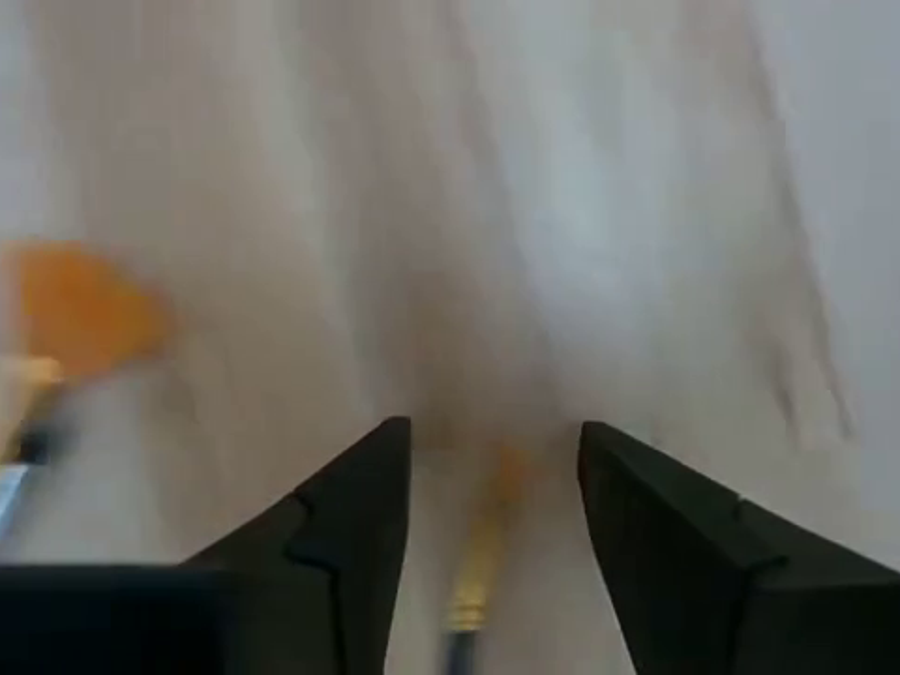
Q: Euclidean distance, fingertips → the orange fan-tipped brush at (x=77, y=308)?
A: 7.6 cm
